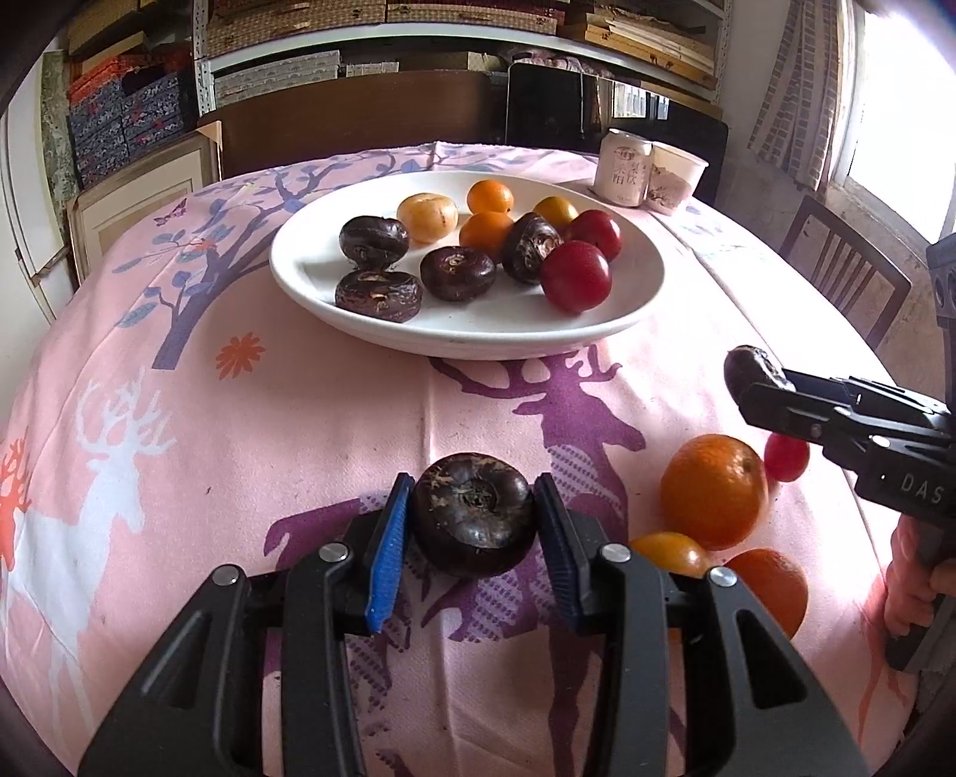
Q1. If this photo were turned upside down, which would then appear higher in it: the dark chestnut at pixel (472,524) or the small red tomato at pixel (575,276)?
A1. The dark chestnut

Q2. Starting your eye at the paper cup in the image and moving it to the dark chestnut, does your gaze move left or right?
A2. Left

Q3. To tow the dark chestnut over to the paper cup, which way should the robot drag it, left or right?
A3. Right

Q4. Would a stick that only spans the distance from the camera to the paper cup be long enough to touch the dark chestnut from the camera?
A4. Yes

